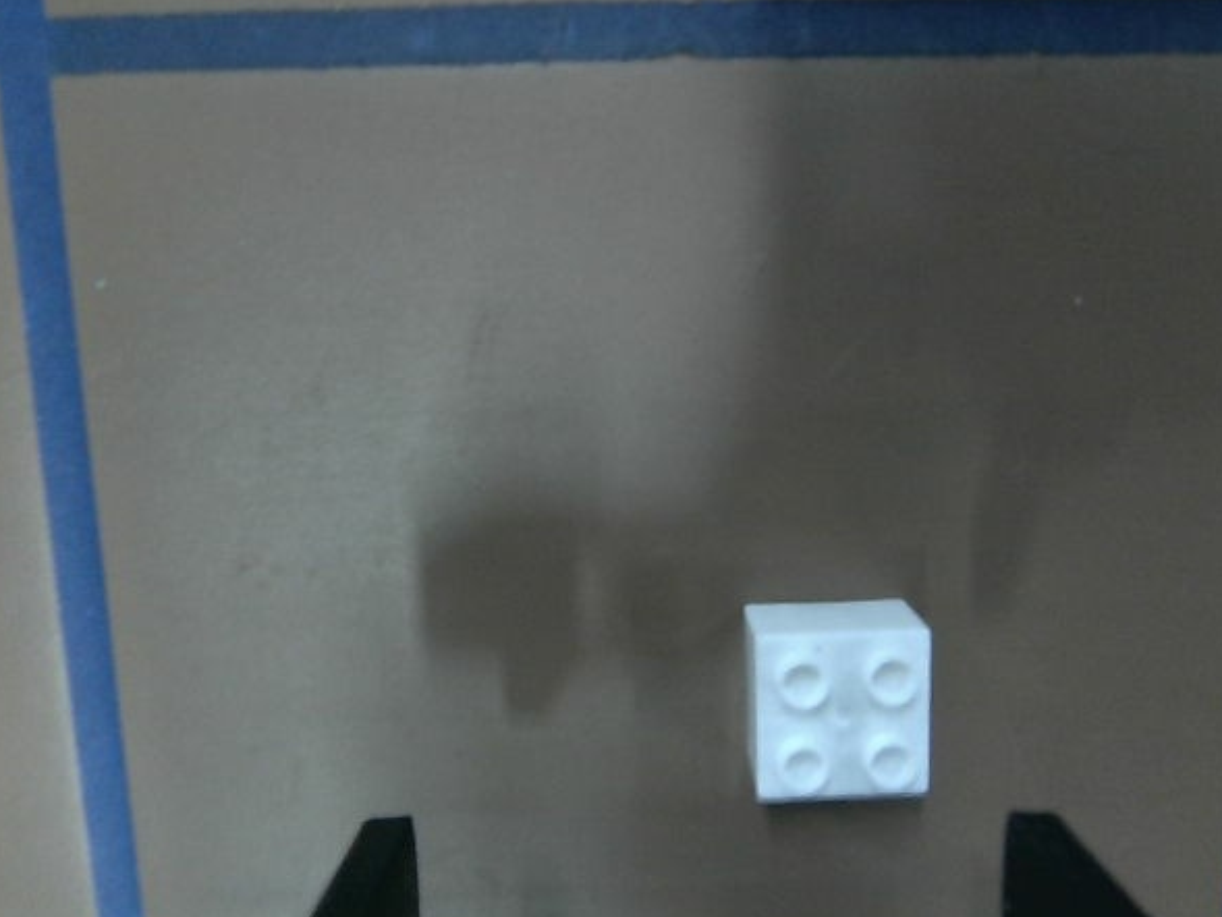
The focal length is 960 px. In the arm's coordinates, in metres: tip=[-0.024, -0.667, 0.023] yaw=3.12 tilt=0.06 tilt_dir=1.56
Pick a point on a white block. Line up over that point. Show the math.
White block: pixel (839, 669)
Spot straight below the gripper: (702, 743)
Gap right in the picture: about 0.023 m
Gap up in the picture: about 0.022 m
Picture right, in the arm's axes = (cos(yaw), sin(yaw)) = (cos(3.12), sin(3.12)) = (-1.000, 0.022)
Picture up, in the arm's axes = (-sin(yaw), cos(yaw)) = (-0.022, -1.000)
Move = gap right * picture right + gap up * picture up = 0.023 * (-1.000, 0.022) + 0.022 * (-0.022, -1.000) = (-0.023, -0.021) m
New position = tip + move = (-0.024, -0.667) + (-0.023, -0.021) = (-0.047, -0.688) m
Length of the move = sqrt((-0.023)^2 + (-0.021)^2) = 0.031 m
Lined up to begin with (within 0.02 m)? 0.031 >= 0.02, so no
